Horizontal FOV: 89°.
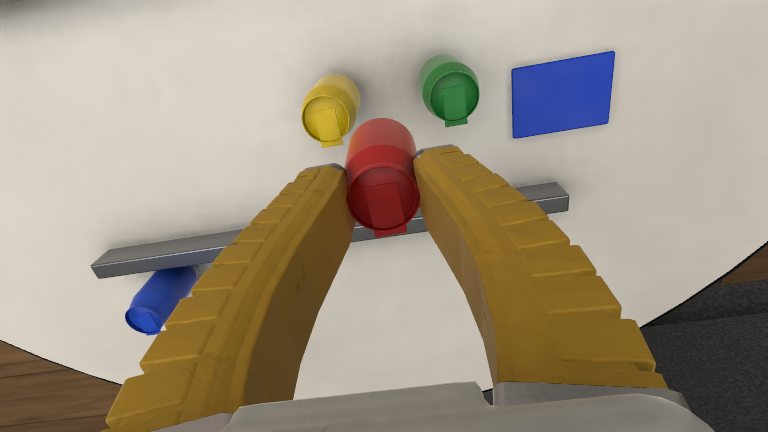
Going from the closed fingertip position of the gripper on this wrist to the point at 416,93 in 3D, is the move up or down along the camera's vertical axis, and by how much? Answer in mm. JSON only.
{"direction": "up", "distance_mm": 84}

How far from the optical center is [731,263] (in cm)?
38.0

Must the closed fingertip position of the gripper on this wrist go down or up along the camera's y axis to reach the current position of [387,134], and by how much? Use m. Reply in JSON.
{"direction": "up", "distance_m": 0.026}

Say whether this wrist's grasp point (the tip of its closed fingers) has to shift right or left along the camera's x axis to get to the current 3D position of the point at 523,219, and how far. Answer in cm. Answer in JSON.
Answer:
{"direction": "right", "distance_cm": 3.6}

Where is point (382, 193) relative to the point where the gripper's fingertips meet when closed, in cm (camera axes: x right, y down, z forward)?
(0.0, 0.2, -0.8)

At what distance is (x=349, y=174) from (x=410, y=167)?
0.083 ft

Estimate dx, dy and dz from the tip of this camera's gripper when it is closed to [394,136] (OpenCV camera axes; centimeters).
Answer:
(0.5, -2.5, 1.0)

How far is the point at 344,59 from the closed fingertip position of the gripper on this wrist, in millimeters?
168

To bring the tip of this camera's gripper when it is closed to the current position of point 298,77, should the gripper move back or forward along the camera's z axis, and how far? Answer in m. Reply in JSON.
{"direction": "forward", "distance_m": 0.133}

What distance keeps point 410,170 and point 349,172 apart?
25 millimetres

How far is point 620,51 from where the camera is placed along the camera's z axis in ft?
0.95

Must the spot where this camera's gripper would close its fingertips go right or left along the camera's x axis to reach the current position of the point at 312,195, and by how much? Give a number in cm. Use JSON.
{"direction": "left", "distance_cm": 2.5}

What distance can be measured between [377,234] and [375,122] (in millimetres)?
61

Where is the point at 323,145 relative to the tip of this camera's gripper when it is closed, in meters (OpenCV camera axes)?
(-0.039, -0.034, 0.086)

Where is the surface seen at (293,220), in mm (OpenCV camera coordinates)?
(-29, 1, 124)

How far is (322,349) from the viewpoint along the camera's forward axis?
440 millimetres

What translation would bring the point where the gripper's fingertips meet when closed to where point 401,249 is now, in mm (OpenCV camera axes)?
(17, 43, 207)

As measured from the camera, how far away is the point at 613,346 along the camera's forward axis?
6.3 cm

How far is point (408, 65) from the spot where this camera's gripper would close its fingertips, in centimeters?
16.5

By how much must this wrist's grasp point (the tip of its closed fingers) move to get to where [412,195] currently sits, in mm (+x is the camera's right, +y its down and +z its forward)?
(12, 3, -6)
